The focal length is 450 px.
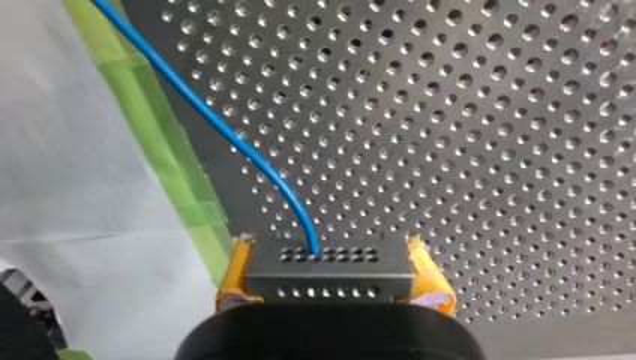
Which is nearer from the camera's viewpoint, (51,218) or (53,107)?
(53,107)

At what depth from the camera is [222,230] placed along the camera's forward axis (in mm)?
400

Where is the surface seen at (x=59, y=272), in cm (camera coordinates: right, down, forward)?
(-29.5, 9.0, 51.2)

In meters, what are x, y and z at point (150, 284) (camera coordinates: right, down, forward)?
(-0.176, 0.095, 0.470)

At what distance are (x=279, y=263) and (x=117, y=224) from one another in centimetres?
36.3

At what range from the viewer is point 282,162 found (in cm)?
34.6

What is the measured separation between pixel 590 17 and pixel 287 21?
0.571 ft

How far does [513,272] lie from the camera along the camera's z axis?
0.376m

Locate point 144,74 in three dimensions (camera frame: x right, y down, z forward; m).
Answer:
(-0.123, -0.083, 0.319)

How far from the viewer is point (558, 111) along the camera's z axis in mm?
289

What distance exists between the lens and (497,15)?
0.855ft

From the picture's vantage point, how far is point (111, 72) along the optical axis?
32.2 centimetres

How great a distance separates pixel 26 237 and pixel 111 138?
21.5 cm

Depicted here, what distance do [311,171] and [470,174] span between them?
0.117 meters

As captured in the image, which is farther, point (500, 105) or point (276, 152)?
point (276, 152)

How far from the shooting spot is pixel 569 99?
0.283 m

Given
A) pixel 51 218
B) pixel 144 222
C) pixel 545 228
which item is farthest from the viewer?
pixel 51 218

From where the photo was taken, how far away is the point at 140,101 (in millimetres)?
333

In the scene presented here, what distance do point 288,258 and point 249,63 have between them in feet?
0.708

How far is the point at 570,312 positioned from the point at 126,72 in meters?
0.408

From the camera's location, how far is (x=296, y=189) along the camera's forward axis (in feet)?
1.189

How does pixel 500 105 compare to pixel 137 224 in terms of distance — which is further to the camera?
pixel 137 224

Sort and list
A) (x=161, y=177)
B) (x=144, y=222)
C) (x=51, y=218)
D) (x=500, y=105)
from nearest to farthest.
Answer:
(x=500, y=105) < (x=161, y=177) < (x=144, y=222) < (x=51, y=218)
